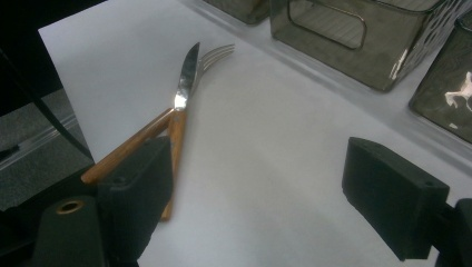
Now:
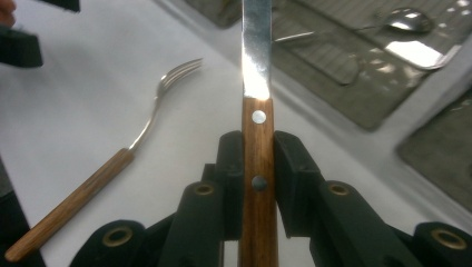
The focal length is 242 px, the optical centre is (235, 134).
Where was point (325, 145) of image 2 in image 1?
[342, 104]
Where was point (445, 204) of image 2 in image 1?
[461, 147]
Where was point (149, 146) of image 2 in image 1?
[190, 109]
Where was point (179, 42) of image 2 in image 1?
[216, 38]
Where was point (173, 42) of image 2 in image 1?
[211, 38]
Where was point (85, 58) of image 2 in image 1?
[142, 53]
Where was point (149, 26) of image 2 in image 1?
[192, 28]
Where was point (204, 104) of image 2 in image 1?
[235, 79]
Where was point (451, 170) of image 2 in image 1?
[459, 109]
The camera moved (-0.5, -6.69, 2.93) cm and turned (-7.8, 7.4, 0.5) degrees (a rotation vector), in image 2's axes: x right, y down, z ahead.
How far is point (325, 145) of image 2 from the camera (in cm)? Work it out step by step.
In image 1: (342, 104)
Lens distortion: small
Corrected for the turn = (342, 104) rotated by (7.8, -7.4, -0.5) degrees = (308, 71)
Parallax in y = 71 - 145 = -74 px
Pixels from centre = 71 - 134 = -63 px
Depth = (focal length × move down - pixels from centre × move ahead) / parallax = (242 × (-6.69) - (-63) × 2.93) / (-74) = (-1618.98 - (-184.59)) / (-74) = -1434.39 / (-74) = 19.4 cm
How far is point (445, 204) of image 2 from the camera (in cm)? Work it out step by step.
In image 1: (461, 147)
Lens distortion: small
Corrected for the turn = (461, 147) rotated by (7.8, -7.4, -0.5) degrees = (409, 113)
Parallax in y = 113 - 204 = -91 px
Pixels from centre = 113 - 134 = -21 px
Depth = (focal length × move down - pixels from centre × move ahead) / parallax = (242 × (-6.69) - (-21) × 2.93) / (-91) = (-1618.98 - (-61.53)) / (-91) = -1557.45 / (-91) = 17.1 cm
